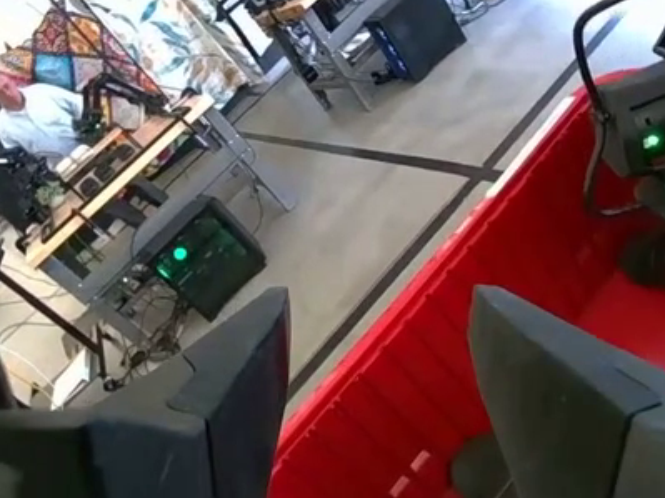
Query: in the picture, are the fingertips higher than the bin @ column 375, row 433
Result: Yes.
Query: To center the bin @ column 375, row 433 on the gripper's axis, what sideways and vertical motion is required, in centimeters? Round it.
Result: Right: 3cm / down: 30cm.
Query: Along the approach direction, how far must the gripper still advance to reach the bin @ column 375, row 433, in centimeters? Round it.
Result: 30cm.
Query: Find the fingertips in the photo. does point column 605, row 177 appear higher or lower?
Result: Higher.
